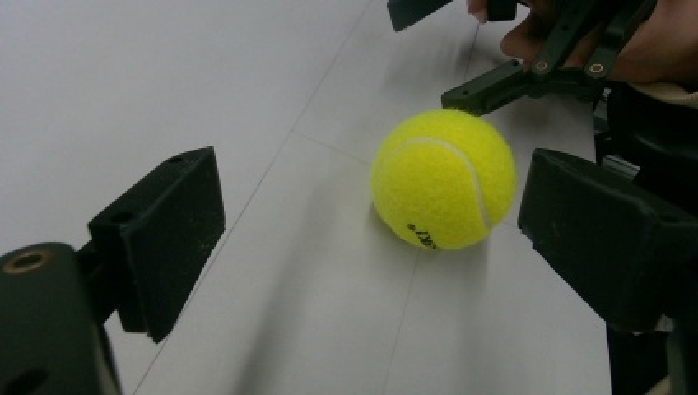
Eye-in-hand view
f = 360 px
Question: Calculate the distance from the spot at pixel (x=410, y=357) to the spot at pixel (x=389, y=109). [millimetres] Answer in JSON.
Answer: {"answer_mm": 154}

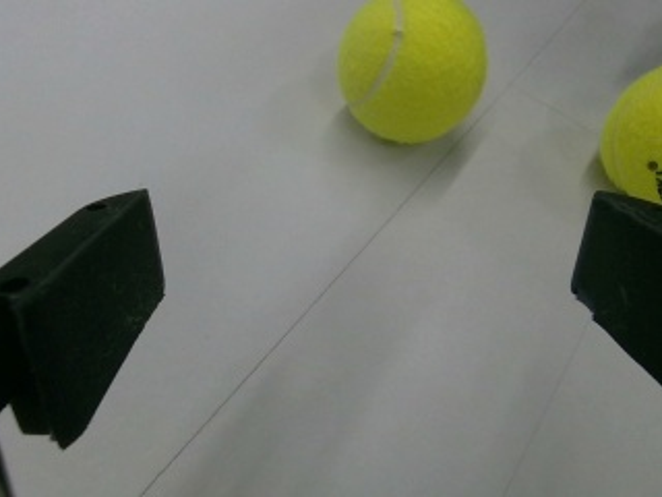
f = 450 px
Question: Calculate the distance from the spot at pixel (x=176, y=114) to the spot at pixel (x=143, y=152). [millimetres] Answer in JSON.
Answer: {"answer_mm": 27}

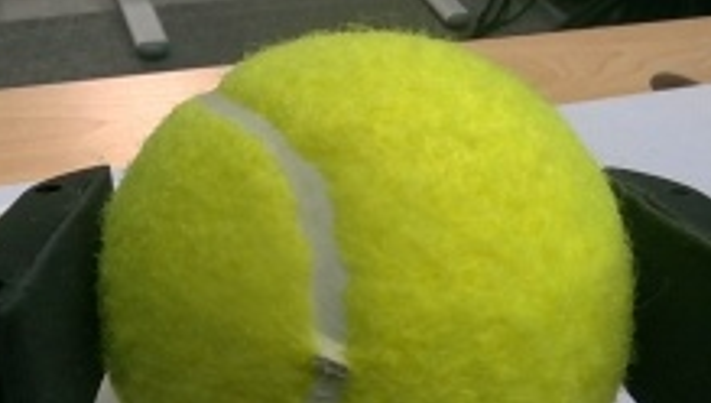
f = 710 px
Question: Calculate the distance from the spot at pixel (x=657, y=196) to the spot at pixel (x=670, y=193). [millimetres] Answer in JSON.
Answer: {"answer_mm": 2}

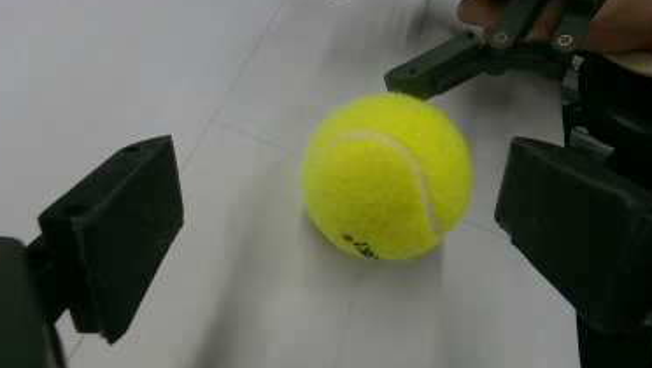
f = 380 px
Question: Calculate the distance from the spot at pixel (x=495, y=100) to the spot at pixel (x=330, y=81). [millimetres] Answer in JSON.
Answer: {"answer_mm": 111}

